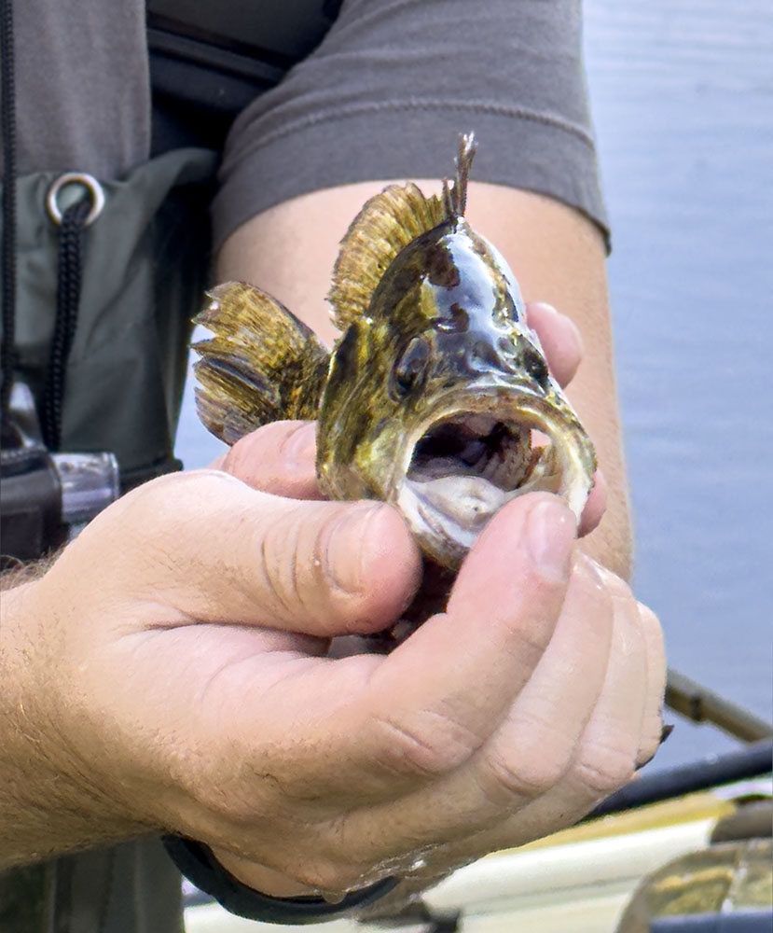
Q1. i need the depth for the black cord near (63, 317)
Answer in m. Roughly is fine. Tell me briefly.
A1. Along the camera's viewing axis, the black cord near (63, 317) is 0.49 m out.

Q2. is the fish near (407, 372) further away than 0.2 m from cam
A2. Yes

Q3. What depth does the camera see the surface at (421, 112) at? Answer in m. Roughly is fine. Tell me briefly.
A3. From the viewpoint of this photo, the surface at (421, 112) is 0.50 m away.

